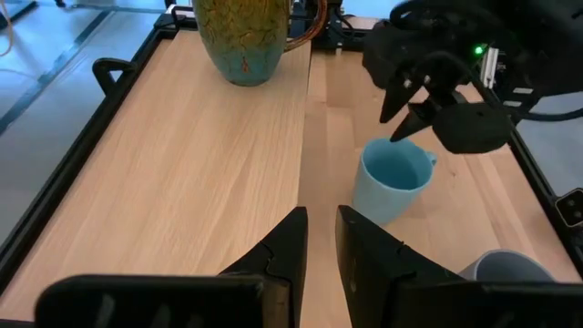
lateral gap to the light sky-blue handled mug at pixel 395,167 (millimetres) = 124 to the right
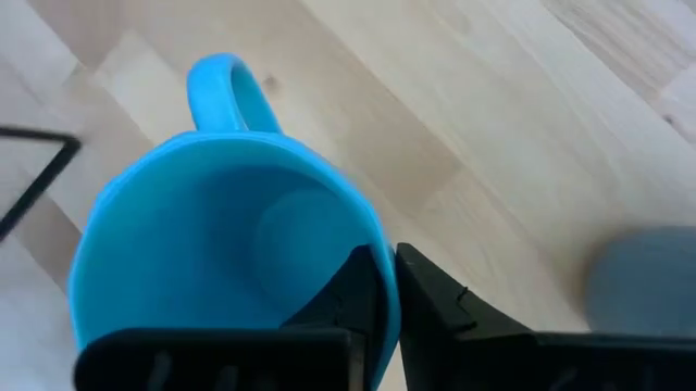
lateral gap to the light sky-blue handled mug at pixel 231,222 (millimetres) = 58 to the left
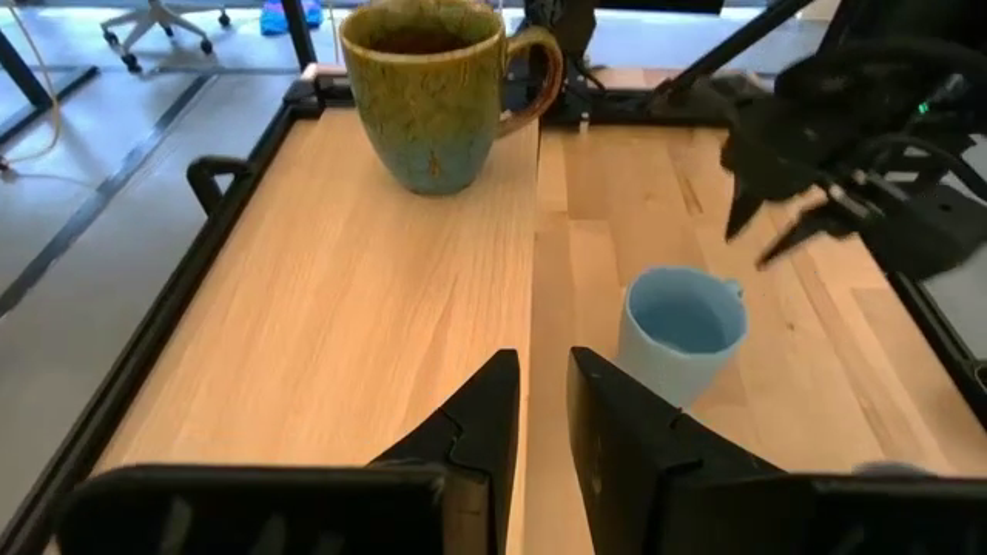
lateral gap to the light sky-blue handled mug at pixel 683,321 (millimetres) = 145 to the right
